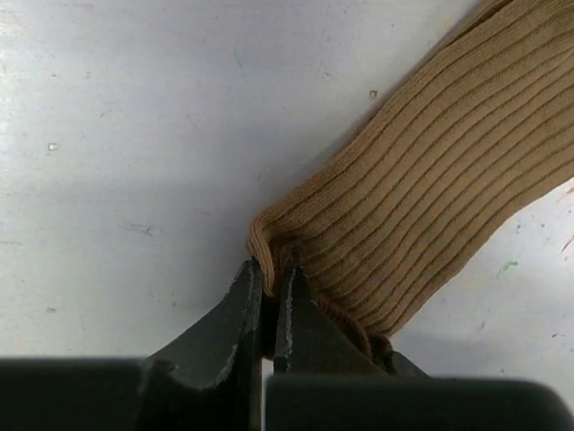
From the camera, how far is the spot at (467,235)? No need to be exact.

about 0.18 m

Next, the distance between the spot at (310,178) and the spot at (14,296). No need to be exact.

about 0.09 m

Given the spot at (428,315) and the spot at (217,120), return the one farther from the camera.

the spot at (428,315)

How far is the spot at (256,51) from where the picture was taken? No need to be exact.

about 0.13 m

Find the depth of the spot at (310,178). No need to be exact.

about 0.15 m

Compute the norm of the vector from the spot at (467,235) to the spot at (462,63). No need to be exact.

about 0.06 m

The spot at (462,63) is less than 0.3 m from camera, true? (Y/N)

Y

